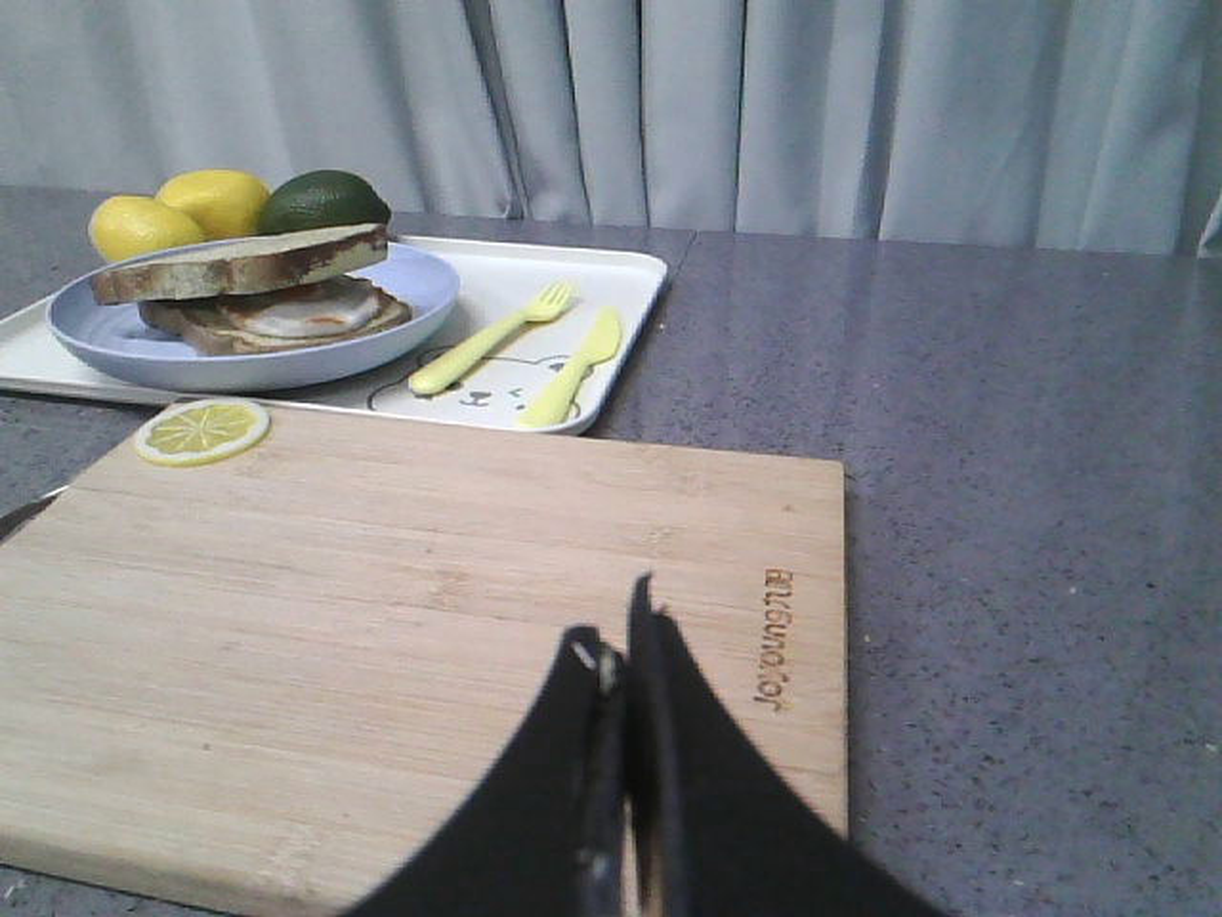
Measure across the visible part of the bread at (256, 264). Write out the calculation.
Actual size ≈ 16.4 cm
Edge pixels: (93, 286), (386, 247)
Size in pixels = √((386 - 93)² + (286 - 247)²) = 296 px
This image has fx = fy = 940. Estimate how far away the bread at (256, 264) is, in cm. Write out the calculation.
Distance = focal length · actual size / size in pixels = 940 · 16.4 / 296 = 52.1 cm
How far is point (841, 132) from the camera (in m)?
0.71
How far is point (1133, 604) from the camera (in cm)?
36.0
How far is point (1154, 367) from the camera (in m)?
0.54
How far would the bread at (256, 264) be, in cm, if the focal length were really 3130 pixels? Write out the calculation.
Distance = focal length · actual size / size in pixels = 3130 · 16.4 / 296 = 173.4 cm
